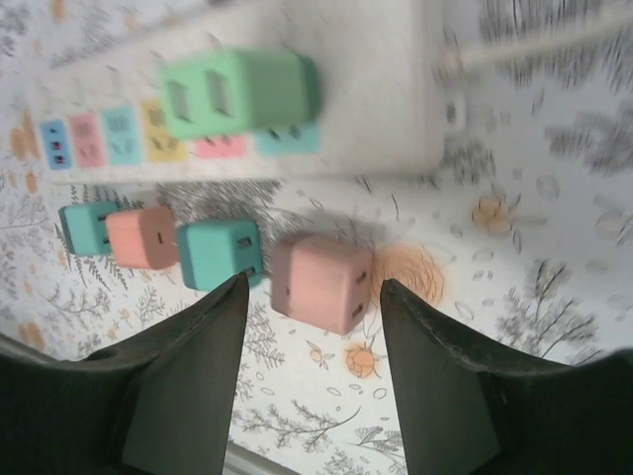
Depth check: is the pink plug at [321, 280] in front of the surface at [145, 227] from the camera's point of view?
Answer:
Yes
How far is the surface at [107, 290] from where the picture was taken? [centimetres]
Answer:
Approx. 35.3 cm
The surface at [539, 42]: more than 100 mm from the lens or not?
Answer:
Yes
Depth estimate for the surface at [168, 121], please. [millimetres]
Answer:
Approx. 137 mm
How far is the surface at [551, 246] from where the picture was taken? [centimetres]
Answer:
Approx. 15.1 cm
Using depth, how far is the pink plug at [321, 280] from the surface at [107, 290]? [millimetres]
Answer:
Approx. 261 mm
